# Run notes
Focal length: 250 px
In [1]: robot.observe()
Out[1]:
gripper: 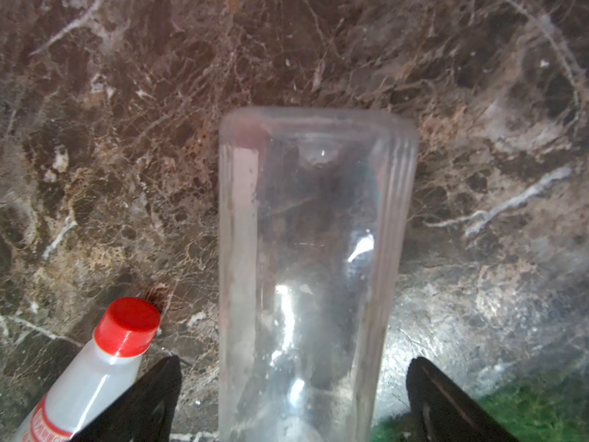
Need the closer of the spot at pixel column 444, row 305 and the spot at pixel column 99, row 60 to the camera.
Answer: Pretty sure it's the spot at pixel column 444, row 305.
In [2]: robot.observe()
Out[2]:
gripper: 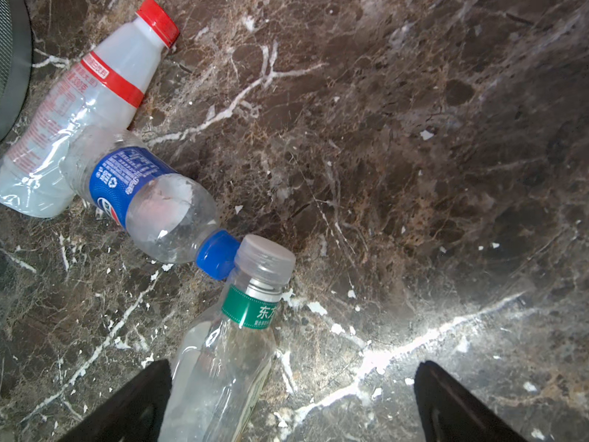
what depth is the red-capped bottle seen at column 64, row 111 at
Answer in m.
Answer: Depth: 0.199 metres.
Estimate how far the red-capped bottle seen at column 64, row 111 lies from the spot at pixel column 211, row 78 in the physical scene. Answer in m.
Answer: About 0.119 metres.
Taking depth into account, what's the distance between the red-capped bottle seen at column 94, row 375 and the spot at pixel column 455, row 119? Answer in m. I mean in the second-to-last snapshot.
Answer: About 0.223 metres, straight-line.
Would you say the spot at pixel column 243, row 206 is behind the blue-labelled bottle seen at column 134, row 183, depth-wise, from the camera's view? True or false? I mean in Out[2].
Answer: True
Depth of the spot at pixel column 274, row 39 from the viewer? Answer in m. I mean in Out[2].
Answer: Estimated at 0.205 metres.
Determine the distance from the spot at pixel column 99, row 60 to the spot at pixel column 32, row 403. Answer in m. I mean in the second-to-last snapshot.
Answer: approx 0.258 metres
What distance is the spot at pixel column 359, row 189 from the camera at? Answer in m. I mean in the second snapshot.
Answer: The spot at pixel column 359, row 189 sits about 0.182 metres away.
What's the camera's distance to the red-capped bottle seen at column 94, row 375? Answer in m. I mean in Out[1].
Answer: Close to 0.133 metres.
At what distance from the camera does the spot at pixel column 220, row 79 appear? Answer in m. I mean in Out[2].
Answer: 0.218 metres or so.
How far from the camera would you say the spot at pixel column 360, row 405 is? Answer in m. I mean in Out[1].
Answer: It's about 0.141 metres away.
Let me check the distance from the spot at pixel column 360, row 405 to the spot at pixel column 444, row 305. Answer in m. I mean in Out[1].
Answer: 0.073 metres or so.
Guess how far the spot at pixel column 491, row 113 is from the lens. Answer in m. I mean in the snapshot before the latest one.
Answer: It's about 0.113 metres away.
